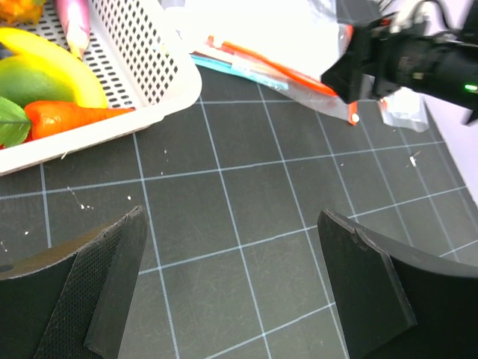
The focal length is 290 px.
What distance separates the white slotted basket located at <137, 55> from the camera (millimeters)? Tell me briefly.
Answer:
The depth of the white slotted basket is 363 mm.
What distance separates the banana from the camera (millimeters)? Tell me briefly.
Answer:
The depth of the banana is 316 mm.
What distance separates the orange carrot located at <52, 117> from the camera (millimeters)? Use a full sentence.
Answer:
The depth of the orange carrot located at <52, 117> is 262 mm.
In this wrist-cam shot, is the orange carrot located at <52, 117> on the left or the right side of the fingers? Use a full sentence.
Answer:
With the gripper as reference, the orange carrot located at <52, 117> sits to the left.
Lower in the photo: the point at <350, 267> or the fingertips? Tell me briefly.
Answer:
In the photo, the point at <350, 267> appears lower than the fingertips.
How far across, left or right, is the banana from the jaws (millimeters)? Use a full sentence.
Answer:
To be in line with the banana, the fingertips should slide 233 mm left.
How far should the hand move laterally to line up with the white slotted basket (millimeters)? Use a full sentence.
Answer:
The arm's lateral step to align the jaws with the white slotted basket is 122 mm left.
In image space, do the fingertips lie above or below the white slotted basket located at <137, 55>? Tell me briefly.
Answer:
In the image, the fingertips are below the white slotted basket located at <137, 55>.
